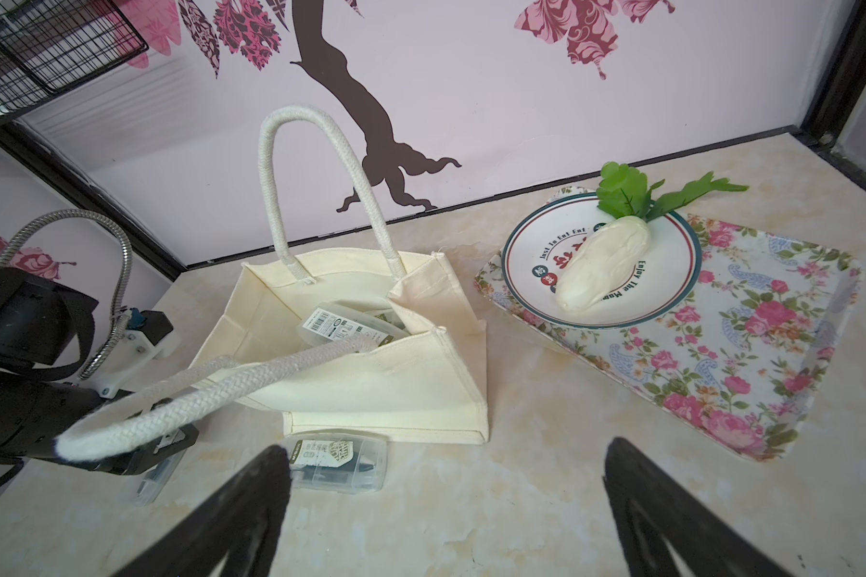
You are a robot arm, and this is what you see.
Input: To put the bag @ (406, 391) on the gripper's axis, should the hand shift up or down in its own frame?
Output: down
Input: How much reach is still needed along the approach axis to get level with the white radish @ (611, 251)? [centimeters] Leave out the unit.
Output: 24.0
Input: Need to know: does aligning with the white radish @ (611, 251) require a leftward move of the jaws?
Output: No.
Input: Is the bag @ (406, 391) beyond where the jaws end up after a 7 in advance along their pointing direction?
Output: No.
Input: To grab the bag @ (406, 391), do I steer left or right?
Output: left
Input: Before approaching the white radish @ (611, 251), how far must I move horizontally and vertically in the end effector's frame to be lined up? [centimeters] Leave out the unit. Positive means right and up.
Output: [16.2, -3.4]
